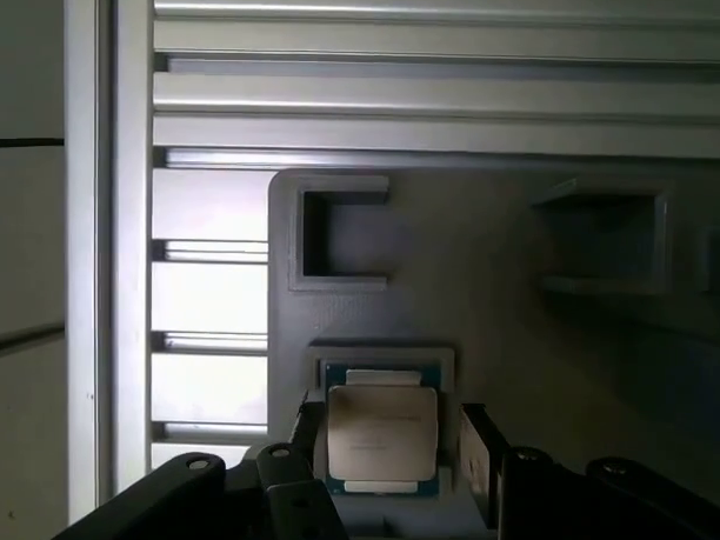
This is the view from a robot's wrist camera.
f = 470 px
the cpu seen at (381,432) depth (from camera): 17.7cm
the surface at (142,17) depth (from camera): 19.5cm
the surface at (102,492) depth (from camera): 20.1cm
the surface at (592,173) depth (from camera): 19.3cm
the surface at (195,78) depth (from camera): 19.6cm
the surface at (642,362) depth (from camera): 18.9cm
